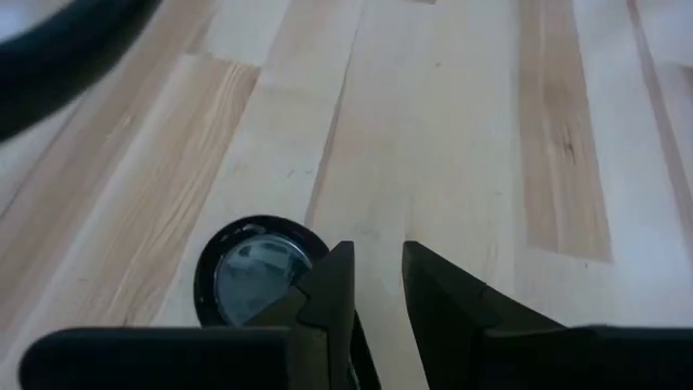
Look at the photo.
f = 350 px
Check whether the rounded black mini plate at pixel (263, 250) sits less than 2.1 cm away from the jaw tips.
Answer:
No
